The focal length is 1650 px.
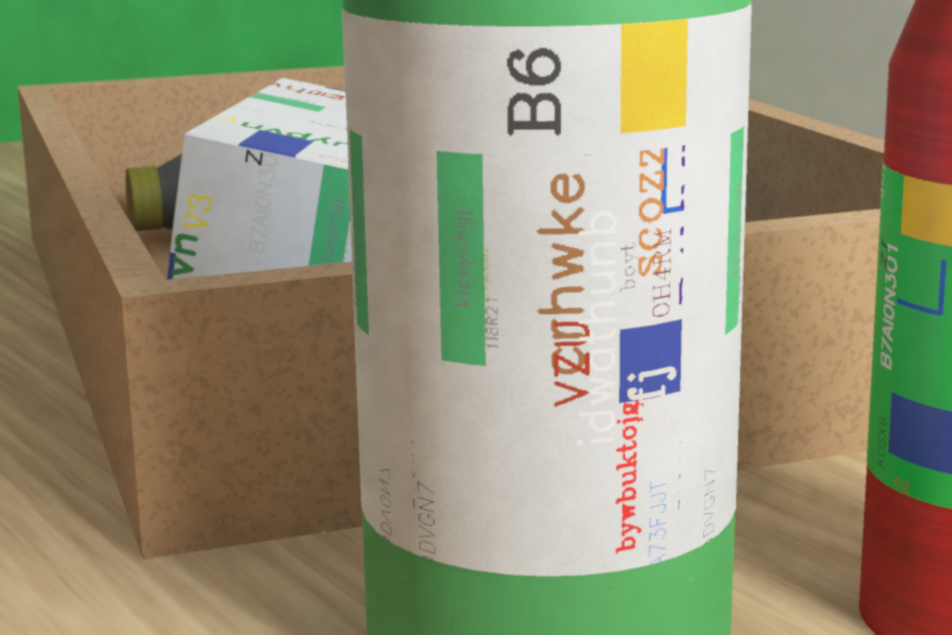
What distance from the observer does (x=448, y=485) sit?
0.349 meters

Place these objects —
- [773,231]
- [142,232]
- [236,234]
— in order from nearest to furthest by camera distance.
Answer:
[773,231]
[236,234]
[142,232]

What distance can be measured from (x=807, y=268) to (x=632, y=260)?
180 millimetres

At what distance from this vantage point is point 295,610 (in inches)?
16.66

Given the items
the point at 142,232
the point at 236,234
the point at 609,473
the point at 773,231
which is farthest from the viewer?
the point at 142,232

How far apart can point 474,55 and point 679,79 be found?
4.1 centimetres

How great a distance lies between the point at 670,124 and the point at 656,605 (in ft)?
0.344

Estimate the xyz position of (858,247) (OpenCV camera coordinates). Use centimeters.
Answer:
(11.6, -2.1, 50.2)

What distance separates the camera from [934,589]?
0.387m

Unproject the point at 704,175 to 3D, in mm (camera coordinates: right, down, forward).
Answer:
(47, -29, 337)

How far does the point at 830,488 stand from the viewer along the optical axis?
0.495 m

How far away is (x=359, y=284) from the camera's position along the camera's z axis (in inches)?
14.21

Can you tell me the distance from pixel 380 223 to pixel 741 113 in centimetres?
7.9

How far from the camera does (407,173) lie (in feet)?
1.100

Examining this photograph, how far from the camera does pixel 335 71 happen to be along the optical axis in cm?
83.1

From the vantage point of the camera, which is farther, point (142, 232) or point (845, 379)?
point (142, 232)

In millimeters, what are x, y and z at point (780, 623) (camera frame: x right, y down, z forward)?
(76, 76, 412)

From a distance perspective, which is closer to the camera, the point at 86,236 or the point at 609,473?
the point at 609,473

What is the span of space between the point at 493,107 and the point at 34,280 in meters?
0.464

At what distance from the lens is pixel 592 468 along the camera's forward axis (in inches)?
13.47

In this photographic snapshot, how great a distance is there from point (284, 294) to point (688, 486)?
141 millimetres

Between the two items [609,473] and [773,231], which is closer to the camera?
[609,473]

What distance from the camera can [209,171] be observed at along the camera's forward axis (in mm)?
583
